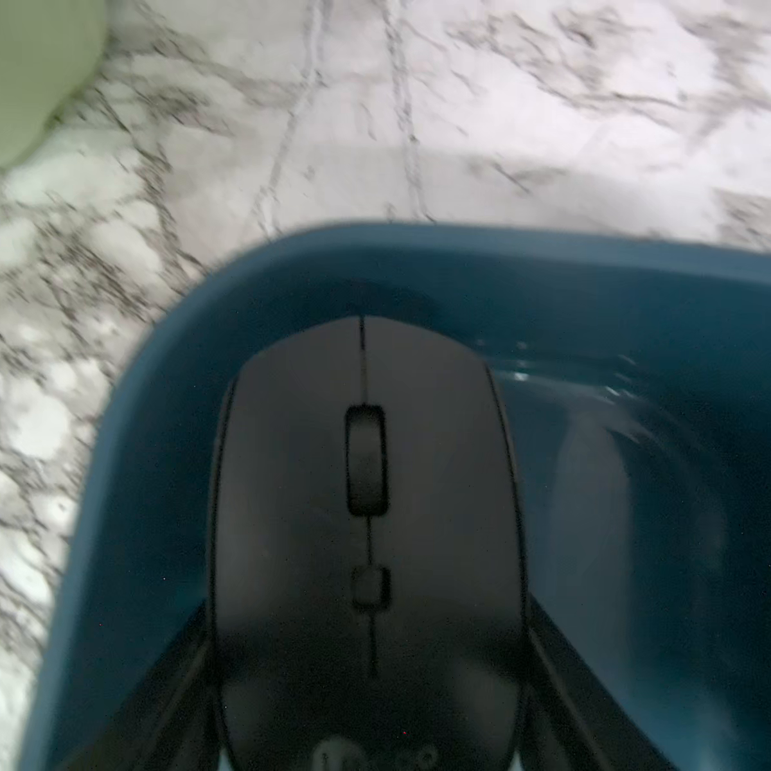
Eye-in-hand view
Input: how far left or right do the fingers have to go to be in line with the smooth black oval mouse
Use centimetres. Just the number. Use signs: + is right.
Output: -0.2
Input: Where does the dark blue bin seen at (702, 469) sit laterally compared with the fingertips? Use centimetres. Just the number. Use signs: + is right.
Output: +9.7
Input: Identify whether the end effector should move up or down in the wrist image to point at the smooth black oval mouse.
Output: up
Input: Along the approach axis only, how far from the fingertips to the dark blue bin? Use centimetres. Just the number.
Output: 4.3
Input: Need the vertical delta between the gripper's pointing axis and the dark blue bin in tool coordinates. Use centimetres. Just the number. Positive means down.
Output: -0.6
Input: i need the depth for the smooth black oval mouse
Use centimetres. Just the number.
Output: 7.1
